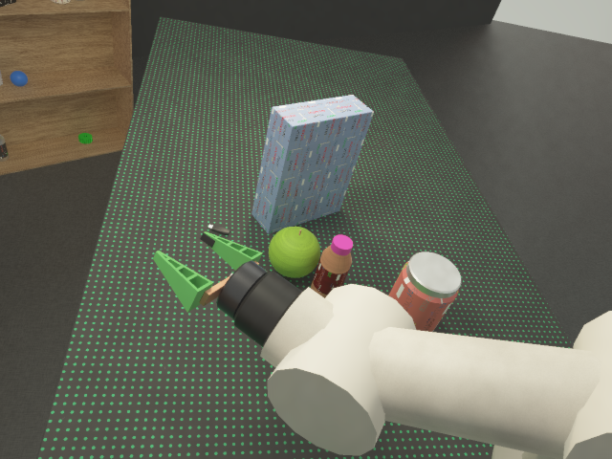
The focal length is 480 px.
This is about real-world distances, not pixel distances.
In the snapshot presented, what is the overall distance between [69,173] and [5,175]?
0.745 ft

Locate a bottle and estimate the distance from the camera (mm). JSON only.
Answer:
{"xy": [333, 266], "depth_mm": 695}

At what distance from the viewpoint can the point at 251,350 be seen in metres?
0.653

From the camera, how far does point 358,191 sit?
3.197ft

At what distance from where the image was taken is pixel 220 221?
2.704ft

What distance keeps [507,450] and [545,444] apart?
0.114 meters

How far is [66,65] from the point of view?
1.936m

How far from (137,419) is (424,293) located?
0.400 metres

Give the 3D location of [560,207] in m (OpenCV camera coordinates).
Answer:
(1.395, -0.123, 2.618)

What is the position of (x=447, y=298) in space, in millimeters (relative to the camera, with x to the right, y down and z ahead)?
(199, 98, 674)

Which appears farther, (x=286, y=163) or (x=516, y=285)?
(x=516, y=285)

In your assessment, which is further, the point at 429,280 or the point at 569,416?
the point at 429,280

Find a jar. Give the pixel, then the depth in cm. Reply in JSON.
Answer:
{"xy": [426, 289], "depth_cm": 66.2}

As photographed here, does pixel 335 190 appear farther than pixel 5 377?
No

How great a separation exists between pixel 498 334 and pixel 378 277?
21.2 centimetres

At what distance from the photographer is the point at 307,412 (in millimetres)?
416

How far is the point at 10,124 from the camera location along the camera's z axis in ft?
6.402

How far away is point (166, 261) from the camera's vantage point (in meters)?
0.440

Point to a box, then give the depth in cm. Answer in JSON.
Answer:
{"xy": [309, 160], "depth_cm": 75.6}

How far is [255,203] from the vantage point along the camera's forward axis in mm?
831
